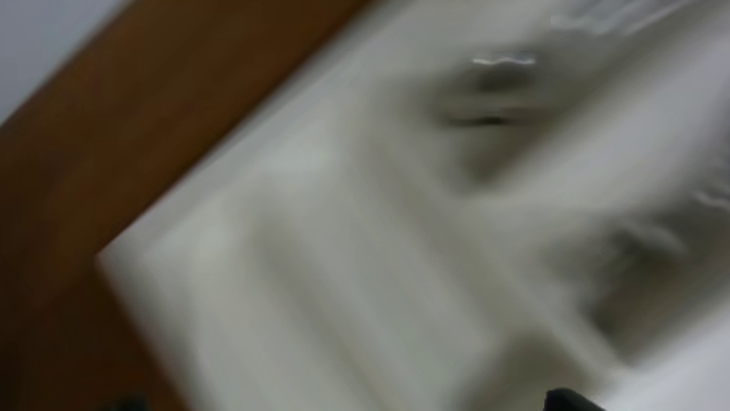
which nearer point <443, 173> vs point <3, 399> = point <443, 173>
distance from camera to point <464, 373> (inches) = 11
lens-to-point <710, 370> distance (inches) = 10
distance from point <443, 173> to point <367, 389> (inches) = 5
